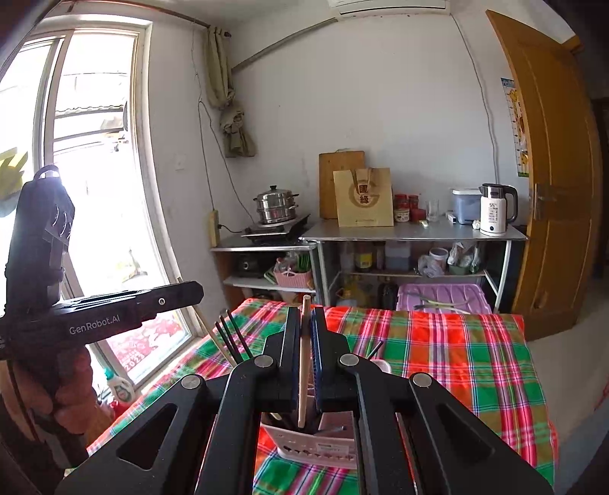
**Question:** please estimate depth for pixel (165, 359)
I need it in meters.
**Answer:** 1.24

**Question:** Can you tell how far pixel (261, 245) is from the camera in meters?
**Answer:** 1.32

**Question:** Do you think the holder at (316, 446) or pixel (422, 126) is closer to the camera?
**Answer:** holder at (316, 446)

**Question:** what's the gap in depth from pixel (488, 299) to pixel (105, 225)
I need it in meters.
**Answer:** 1.54

